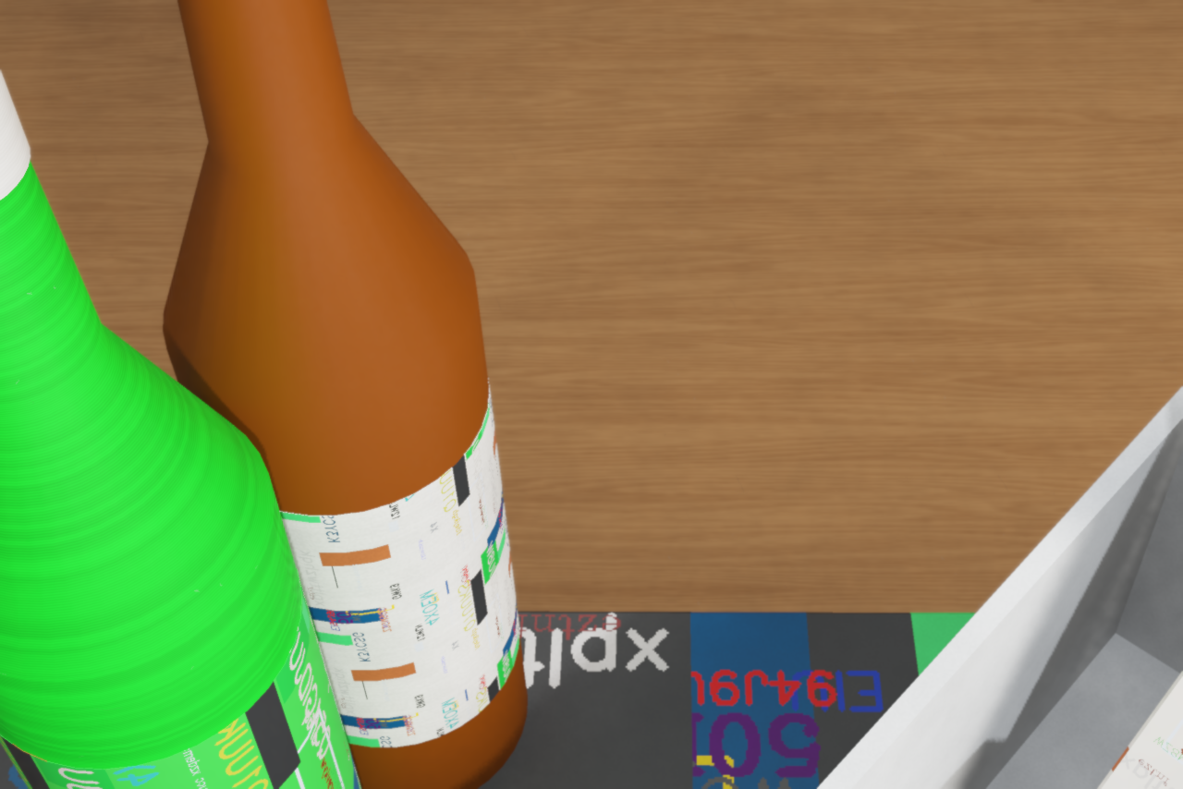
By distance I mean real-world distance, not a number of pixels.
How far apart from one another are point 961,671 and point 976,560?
101.2 cm

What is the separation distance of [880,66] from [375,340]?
158.6 centimetres

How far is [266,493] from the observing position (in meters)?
0.342

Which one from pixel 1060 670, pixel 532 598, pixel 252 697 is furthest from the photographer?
pixel 532 598

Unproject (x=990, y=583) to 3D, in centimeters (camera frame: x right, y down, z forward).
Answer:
(33.9, 16.1, 135.2)

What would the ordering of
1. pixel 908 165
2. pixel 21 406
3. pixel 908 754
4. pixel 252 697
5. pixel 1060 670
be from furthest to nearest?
pixel 908 165
pixel 1060 670
pixel 908 754
pixel 252 697
pixel 21 406

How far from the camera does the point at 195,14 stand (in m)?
0.311

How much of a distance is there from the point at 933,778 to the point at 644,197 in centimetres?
132.0

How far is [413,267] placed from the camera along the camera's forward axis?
1.182 ft

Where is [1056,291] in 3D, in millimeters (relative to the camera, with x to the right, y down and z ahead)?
(465, -103, 1587)

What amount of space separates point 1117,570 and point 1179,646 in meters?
0.053

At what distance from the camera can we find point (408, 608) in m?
0.419

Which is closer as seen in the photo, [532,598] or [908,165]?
[532,598]

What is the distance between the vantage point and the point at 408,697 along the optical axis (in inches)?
17.66

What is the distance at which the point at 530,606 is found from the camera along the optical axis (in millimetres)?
1353

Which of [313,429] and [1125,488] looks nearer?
[313,429]

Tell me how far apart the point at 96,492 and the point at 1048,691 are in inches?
12.17

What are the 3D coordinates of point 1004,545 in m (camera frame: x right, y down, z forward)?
(0.358, 0.131, 1.378)

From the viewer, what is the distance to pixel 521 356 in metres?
1.554

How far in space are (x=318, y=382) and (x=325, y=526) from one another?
48 mm

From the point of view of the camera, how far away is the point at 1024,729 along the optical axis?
49.0cm

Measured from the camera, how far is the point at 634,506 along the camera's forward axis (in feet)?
4.665

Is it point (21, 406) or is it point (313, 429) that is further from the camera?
point (313, 429)
